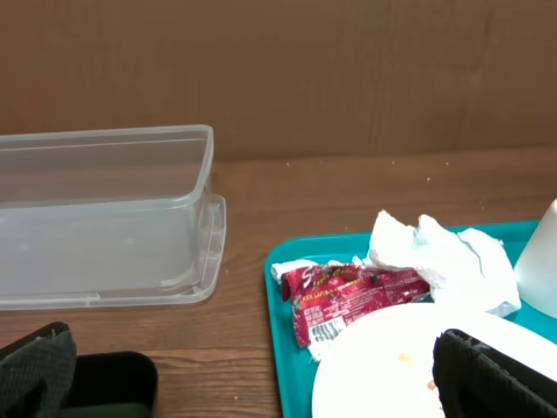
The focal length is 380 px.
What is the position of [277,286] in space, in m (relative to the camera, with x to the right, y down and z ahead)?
(-0.001, 0.070, 0.341)

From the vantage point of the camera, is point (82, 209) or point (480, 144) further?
point (480, 144)

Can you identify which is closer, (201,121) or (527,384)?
(527,384)

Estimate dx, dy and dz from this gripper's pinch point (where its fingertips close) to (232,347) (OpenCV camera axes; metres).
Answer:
(-0.030, 0.076, 0.201)

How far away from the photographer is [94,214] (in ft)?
0.934

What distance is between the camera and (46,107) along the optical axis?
22.26 inches

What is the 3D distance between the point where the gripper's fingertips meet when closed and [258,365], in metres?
0.205

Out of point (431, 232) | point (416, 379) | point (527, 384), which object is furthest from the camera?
point (431, 232)

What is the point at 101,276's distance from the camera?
33.0cm

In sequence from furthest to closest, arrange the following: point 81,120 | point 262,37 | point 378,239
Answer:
point 81,120
point 262,37
point 378,239

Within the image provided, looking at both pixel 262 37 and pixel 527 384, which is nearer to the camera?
pixel 527 384

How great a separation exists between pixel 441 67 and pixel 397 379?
0.470 metres

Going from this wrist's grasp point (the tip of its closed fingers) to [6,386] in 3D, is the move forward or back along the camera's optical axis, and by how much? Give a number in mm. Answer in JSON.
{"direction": "back", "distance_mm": 28}

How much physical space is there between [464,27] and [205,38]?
1.190 feet

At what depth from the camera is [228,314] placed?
1.072 feet

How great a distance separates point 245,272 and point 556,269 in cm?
26.1

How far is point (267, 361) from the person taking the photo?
0.284 metres

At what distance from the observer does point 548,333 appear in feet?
0.992

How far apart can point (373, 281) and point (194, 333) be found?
152 mm

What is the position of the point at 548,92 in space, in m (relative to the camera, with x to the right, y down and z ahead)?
(0.409, -0.177, 0.592)

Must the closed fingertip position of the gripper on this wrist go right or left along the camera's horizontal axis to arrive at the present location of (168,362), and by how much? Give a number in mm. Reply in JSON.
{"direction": "left", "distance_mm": 78}

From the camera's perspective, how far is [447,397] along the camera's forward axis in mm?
92

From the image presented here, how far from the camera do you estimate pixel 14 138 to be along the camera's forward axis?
41.6 cm

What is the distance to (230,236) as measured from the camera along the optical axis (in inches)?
17.00

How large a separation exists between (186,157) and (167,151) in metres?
0.022

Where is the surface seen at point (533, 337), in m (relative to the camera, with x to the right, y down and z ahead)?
(0.176, 0.089, 0.269)

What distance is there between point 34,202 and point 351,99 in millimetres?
467
